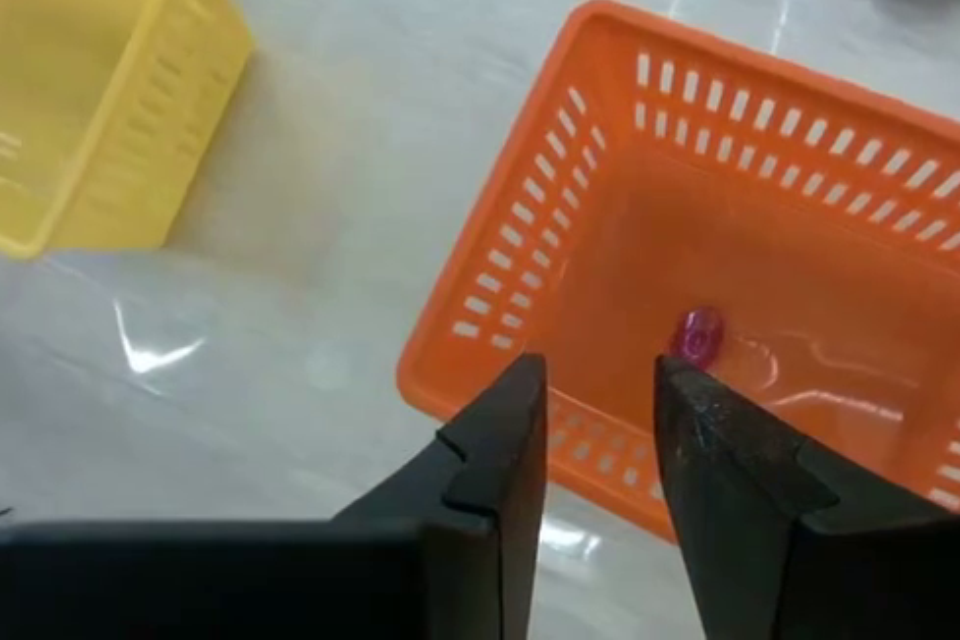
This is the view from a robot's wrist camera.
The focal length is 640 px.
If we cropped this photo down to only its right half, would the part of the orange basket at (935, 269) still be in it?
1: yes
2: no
1: yes

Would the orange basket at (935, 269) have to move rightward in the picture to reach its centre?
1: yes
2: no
2: no

